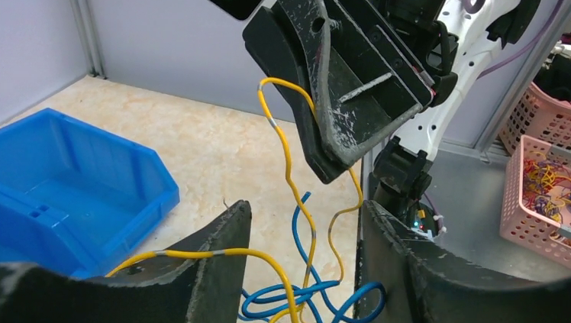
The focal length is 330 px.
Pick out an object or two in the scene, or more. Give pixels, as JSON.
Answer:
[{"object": "yellow cable", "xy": [285, 146]}, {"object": "looped blue cable", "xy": [312, 295]}]

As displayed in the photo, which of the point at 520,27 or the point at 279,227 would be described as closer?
the point at 520,27

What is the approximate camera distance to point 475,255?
544 mm

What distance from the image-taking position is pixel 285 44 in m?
0.174

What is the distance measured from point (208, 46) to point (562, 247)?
83.0cm

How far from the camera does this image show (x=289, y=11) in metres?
0.173

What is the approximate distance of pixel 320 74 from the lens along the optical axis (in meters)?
0.137

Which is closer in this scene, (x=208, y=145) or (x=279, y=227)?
(x=279, y=227)

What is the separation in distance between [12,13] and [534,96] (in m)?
1.102

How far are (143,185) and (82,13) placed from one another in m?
0.548

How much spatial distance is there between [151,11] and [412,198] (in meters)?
0.717

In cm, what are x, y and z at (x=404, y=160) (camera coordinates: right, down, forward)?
(18.3, -0.1, 49.4)

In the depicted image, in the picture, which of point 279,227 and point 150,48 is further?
point 150,48

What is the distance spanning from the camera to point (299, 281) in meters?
0.477

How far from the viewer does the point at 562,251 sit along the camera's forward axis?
0.525m

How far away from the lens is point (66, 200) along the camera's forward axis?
53.8 centimetres

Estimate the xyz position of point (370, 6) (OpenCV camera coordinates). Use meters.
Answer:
(0.047, -0.086, 0.180)

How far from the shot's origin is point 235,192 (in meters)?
0.600
